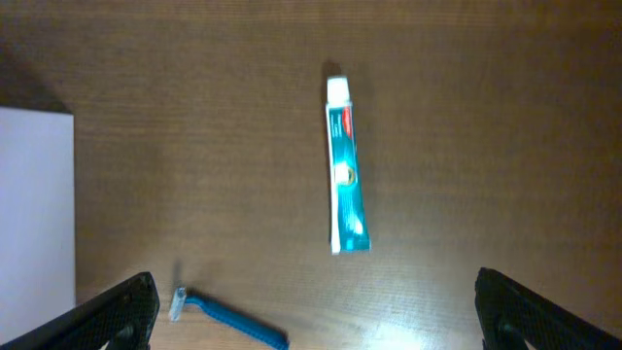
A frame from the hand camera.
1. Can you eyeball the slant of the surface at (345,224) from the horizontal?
12°
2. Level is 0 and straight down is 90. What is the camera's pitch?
84°
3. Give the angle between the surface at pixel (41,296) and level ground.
88°
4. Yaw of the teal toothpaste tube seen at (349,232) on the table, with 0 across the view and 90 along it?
87°
